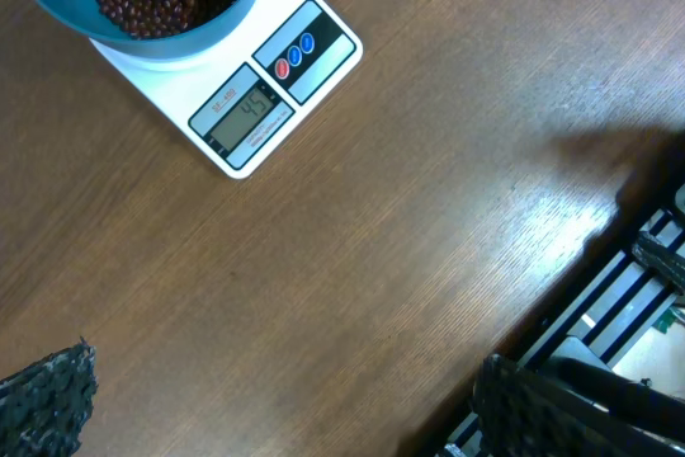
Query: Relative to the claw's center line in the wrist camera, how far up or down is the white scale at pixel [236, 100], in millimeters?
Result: About 20 millimeters up.
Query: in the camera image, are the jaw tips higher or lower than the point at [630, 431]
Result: In the camera image, the jaw tips appear higher than the point at [630, 431].
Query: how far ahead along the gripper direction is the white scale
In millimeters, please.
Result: Roughly 266 millimeters ahead of the tips.
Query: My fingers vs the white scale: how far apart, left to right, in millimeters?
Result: Estimate: 44 millimeters to the left.
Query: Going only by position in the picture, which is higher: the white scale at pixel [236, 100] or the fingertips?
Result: In the picture, the white scale at pixel [236, 100] appears higher than the fingertips.
